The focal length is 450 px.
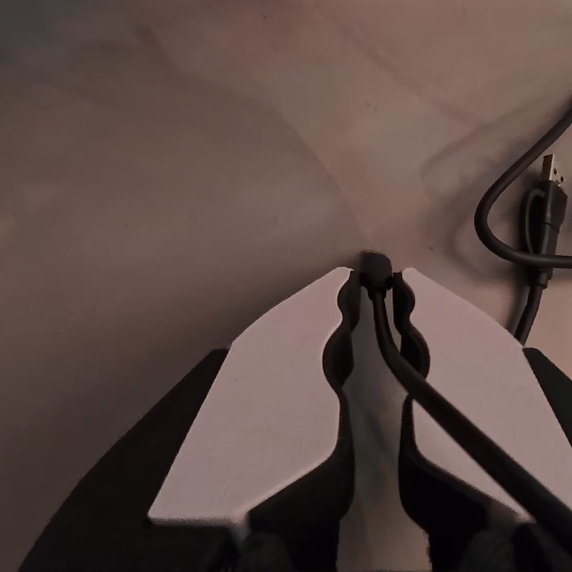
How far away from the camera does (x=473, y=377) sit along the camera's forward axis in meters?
0.082

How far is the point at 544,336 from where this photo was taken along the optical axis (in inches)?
5.83

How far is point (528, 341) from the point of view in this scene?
0.148 m

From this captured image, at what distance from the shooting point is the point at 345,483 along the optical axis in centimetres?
7.6

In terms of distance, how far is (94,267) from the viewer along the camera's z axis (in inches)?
6.67

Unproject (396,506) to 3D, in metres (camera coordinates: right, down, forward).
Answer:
(0.037, 0.072, 0.139)

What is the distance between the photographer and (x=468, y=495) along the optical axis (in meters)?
0.061

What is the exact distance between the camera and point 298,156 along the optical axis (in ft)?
0.574

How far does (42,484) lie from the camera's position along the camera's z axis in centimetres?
15.2

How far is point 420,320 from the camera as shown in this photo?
100mm

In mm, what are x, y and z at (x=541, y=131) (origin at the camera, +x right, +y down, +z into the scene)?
(107, -65, 169)

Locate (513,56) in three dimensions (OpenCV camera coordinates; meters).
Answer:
(0.099, -0.100, 0.179)
